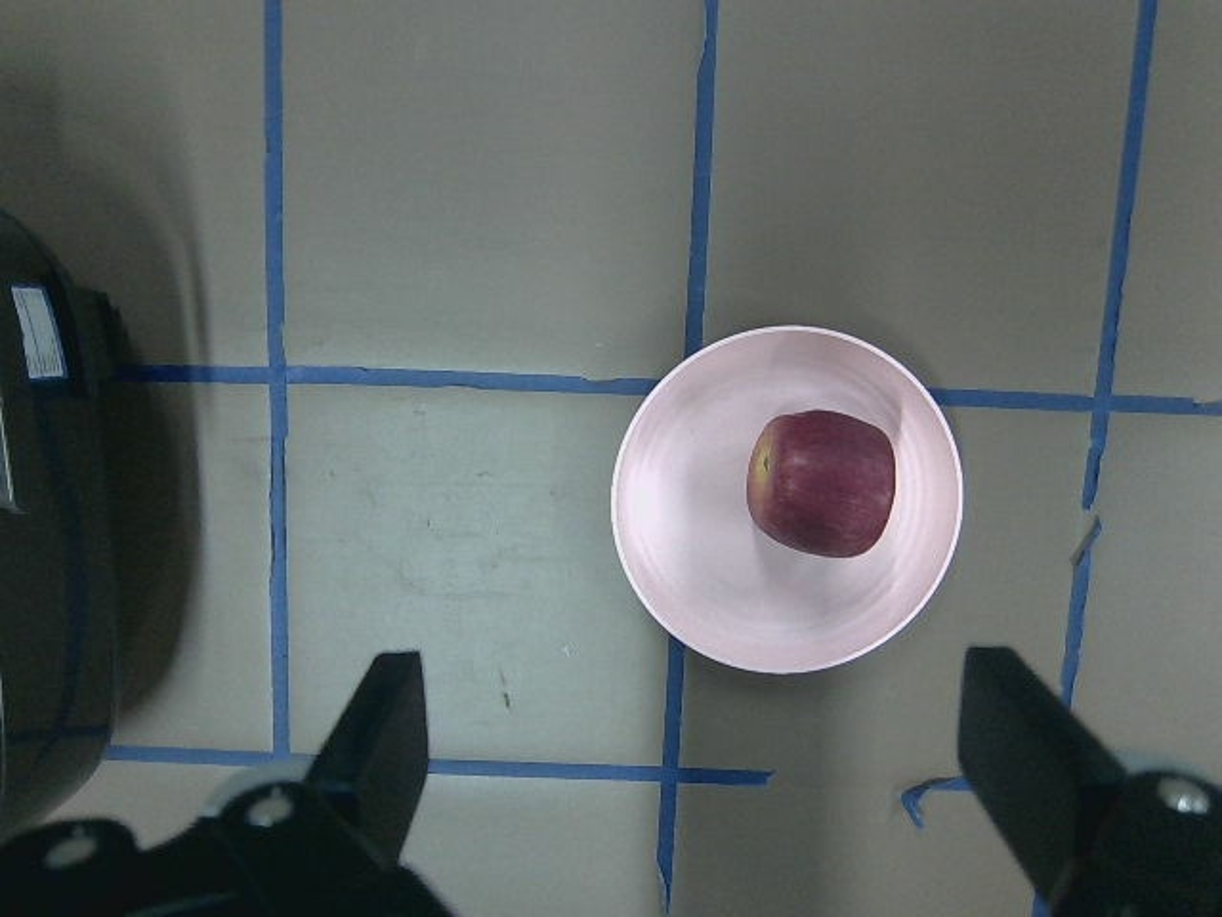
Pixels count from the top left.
Q1. Would a computed width ratio of the apple over the bowl near (753, 602) above one be a mistake?
A1. yes

Q2. From one position equally far from both, which of the apple or the bowl near (753, 602) would still fit entirely in the frame at a tighter zoom?
A2. the apple

